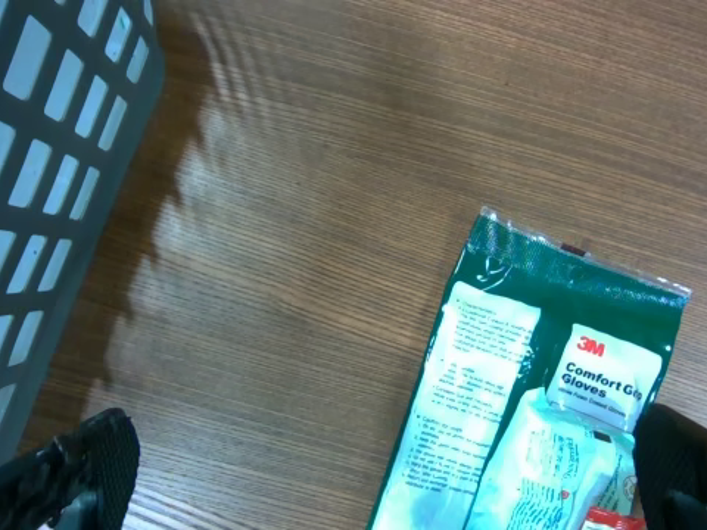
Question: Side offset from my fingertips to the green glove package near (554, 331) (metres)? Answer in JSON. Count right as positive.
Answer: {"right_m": 0.095}

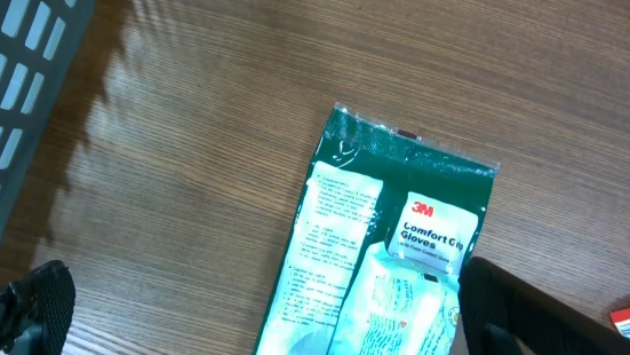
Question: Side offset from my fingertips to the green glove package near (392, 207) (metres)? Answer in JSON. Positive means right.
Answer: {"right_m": 0.092}

